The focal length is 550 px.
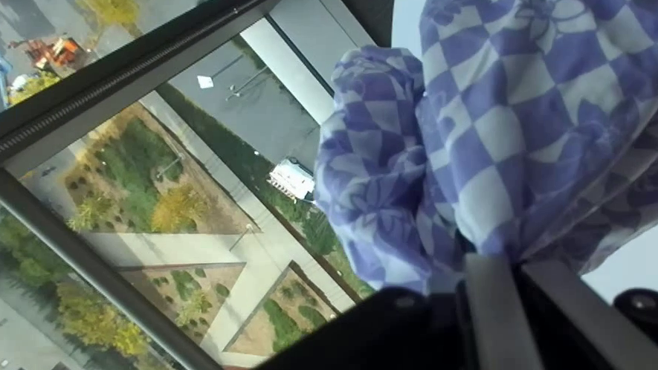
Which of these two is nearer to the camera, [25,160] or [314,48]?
[25,160]

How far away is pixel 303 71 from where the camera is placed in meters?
1.686

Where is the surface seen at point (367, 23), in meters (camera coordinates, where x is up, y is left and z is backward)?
(0.454, -0.110, -1.530)

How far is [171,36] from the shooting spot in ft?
3.600

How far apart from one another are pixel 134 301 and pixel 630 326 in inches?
35.57

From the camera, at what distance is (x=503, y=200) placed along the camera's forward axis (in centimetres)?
13.6

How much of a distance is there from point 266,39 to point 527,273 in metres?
1.632

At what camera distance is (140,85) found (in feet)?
3.542

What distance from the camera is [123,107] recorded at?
110.4 cm

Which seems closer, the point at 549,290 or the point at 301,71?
the point at 549,290

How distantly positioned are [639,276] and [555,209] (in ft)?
2.030

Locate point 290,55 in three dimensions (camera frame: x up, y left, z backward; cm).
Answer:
(39.2, 11.3, -167.1)

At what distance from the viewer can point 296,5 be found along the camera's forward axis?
1562 mm

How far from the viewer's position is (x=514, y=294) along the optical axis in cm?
11.8

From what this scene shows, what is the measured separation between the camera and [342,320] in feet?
0.357

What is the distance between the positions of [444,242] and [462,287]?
3.0 centimetres

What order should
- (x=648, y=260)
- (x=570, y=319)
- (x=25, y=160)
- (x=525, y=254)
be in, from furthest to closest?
(x=25, y=160) → (x=648, y=260) → (x=525, y=254) → (x=570, y=319)
